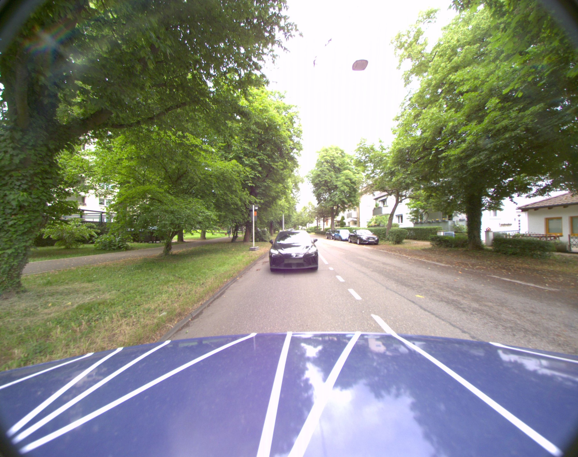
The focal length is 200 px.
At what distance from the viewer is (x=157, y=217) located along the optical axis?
638cm

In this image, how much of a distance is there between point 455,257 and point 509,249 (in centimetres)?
205

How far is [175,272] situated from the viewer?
704cm

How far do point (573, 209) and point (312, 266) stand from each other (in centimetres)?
1698

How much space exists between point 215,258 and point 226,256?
132cm

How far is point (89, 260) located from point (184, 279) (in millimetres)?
6931

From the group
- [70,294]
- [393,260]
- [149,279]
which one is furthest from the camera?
[393,260]

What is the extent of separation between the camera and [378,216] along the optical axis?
3064 cm

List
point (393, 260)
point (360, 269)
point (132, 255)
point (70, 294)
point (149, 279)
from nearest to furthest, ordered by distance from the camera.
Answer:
point (70, 294)
point (149, 279)
point (360, 269)
point (393, 260)
point (132, 255)

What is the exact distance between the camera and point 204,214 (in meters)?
8.05

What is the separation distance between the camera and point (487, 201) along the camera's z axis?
11924 mm

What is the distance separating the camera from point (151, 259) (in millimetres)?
10105

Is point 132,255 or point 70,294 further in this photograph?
point 132,255

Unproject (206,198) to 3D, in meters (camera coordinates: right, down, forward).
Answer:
(-4.13, -1.62, 10.06)

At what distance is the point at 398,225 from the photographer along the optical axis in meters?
28.3

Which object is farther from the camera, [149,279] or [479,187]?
[479,187]

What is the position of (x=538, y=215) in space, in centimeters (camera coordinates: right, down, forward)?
(1678, -104, 1370)

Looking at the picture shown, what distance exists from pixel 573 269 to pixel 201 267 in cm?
1389

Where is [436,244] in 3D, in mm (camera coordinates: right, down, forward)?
(9555, 916, 13292)

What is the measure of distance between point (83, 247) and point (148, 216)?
12635 millimetres

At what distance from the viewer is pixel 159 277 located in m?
6.19

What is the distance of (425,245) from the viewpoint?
55.9ft

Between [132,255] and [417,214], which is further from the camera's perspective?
[417,214]
